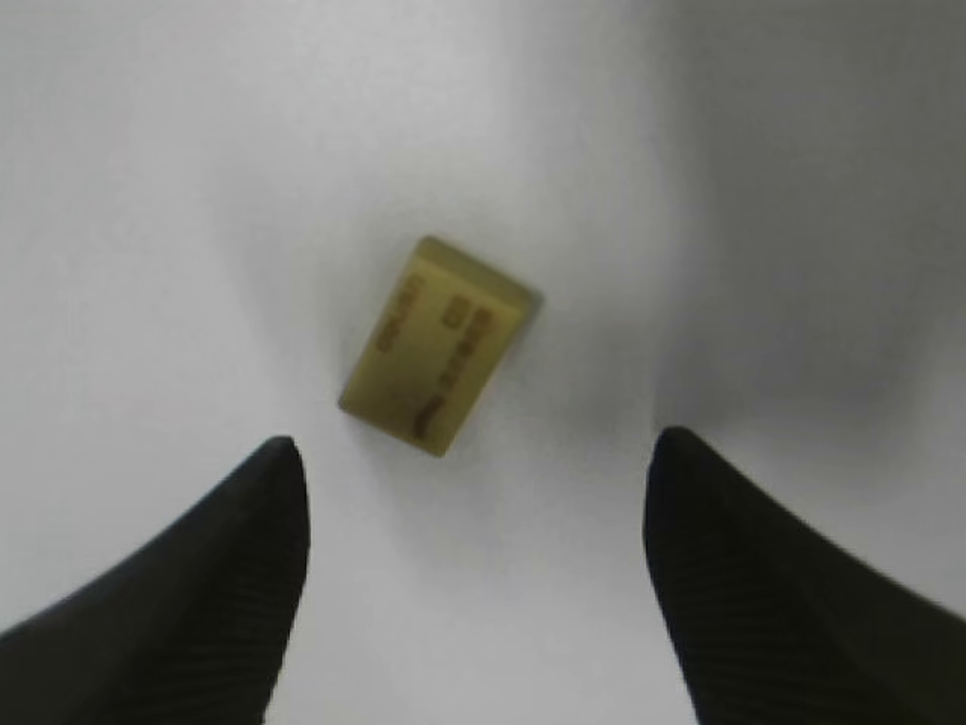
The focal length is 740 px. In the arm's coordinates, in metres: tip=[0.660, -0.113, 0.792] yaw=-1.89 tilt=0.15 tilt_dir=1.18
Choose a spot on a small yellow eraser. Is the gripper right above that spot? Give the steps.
Small yellow eraser: at (439, 342)
Spot straight below the gripper: (485, 461)
Gap right in the picture ≈ -0.008 m
Gap up in the picture ≈ 0.023 m
Picture right, in the arm's axes = (cos(yaw), sin(yaw)) = (cos(-1.89), sin(-1.89)) = (-0.314, -0.949)
Picture up, in the arm's axes = (-sin(yaw), cos(yaw)) = (0.949, -0.314)
Move = gap right × picture right + gap up × picture up = -0.008 × (-0.314, -0.949) + 0.023 × (0.949, -0.314) = (0.024, 0.000) m
Goal = tip + move = (0.660, -0.113) + (0.024, 0.000) = (0.684, -0.113) m
Length of the move = √(0.024² + 0.000²) = 0.024 m
Lined up (within 0.02 m)? 0.024 ≥ 0.02, so no
